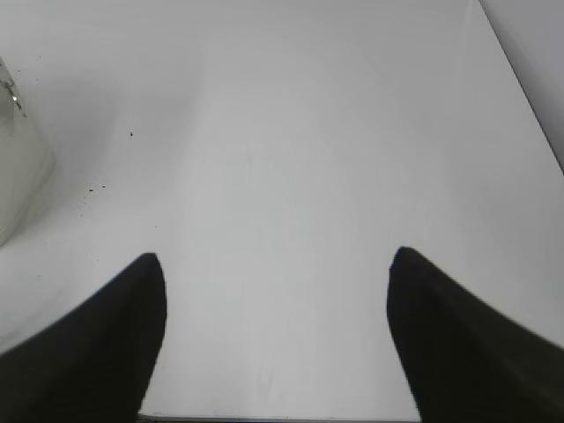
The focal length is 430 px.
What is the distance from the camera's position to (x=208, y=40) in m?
0.497

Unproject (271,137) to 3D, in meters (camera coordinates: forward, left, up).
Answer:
(0.420, 0.012, 0.057)

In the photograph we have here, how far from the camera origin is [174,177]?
0.392 m

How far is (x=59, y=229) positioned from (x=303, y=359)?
22.5 centimetres

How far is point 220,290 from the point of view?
0.334 m

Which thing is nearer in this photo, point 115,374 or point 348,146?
point 115,374

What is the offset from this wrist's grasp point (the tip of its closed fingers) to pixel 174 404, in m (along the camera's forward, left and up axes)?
(0.169, 0.072, -0.113)

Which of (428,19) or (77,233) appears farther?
(428,19)

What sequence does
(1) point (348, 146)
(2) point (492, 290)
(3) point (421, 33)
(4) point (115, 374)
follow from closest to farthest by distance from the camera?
(4) point (115, 374)
(2) point (492, 290)
(1) point (348, 146)
(3) point (421, 33)

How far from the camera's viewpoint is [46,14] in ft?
1.701

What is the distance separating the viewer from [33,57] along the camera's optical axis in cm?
47.4

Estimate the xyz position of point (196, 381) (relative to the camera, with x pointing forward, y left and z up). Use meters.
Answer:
(0.298, 0.060, -0.127)

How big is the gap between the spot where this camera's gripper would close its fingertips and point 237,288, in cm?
22.2

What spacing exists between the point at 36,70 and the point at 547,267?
20.49 inches

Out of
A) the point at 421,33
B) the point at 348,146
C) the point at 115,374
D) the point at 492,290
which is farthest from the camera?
the point at 421,33

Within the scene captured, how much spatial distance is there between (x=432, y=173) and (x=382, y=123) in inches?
2.82

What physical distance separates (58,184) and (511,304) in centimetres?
38.4

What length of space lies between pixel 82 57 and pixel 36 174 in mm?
167

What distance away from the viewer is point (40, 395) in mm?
61

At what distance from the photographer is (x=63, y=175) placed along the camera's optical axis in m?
0.389

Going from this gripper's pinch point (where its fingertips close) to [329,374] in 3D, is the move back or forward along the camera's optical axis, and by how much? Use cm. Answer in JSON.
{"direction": "forward", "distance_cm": 17.7}

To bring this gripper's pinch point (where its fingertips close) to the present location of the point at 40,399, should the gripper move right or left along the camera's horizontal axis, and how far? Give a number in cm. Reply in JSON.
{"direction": "left", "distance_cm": 3.2}

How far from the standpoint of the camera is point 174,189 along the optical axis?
385 millimetres

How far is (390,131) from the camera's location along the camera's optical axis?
42.4 centimetres

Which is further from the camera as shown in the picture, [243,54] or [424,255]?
[243,54]

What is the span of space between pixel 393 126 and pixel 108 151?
0.897 feet

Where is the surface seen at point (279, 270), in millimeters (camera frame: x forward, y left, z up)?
(343, 3, -60)
